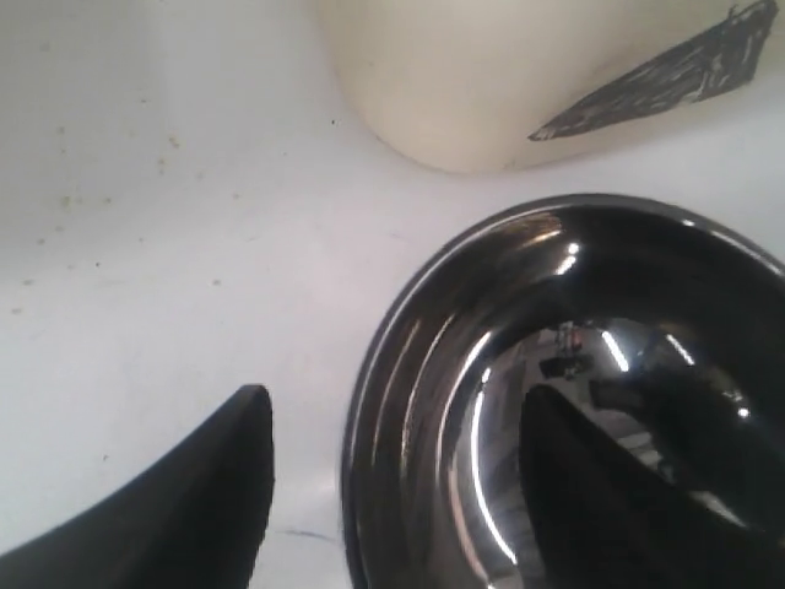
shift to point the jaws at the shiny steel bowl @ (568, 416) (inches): 1 right and 0 up
